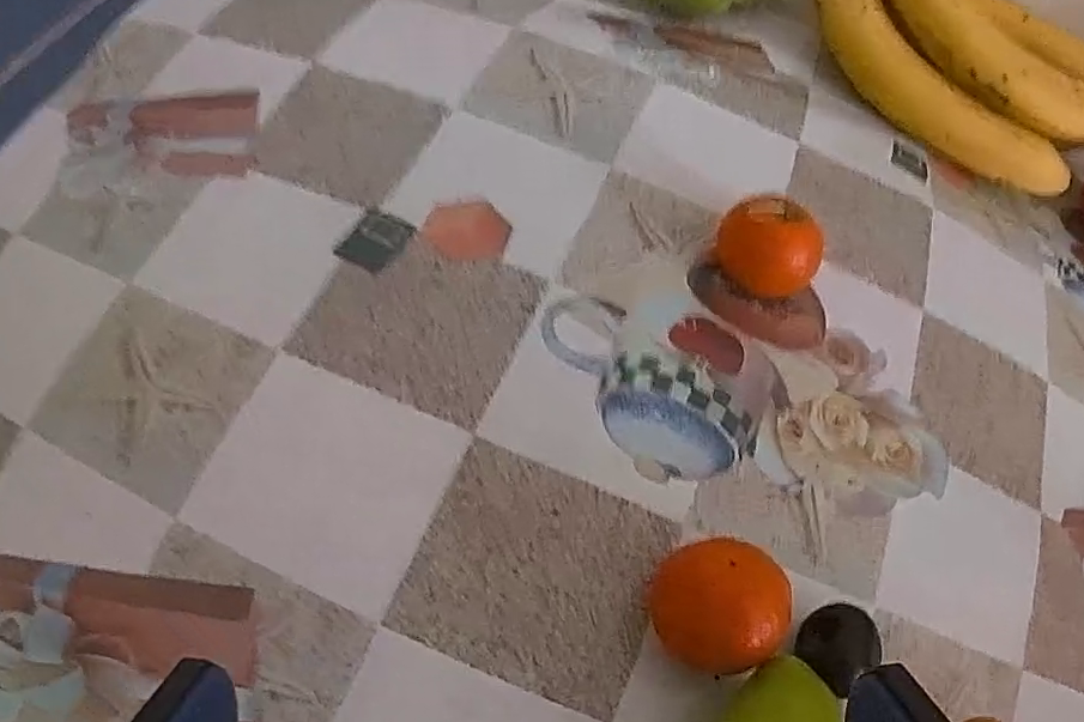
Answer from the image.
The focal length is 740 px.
Should someone behind the camera, looking the same way, grab the dark fruit at column 837, row 641 with their right or left hand to avoid reaching across their body? Format: JSON

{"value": "right"}

Scanning this image left to right, as in English, would you reach the dark fruit at column 837, row 641 after or before the centre? Format: JSON

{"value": "after"}

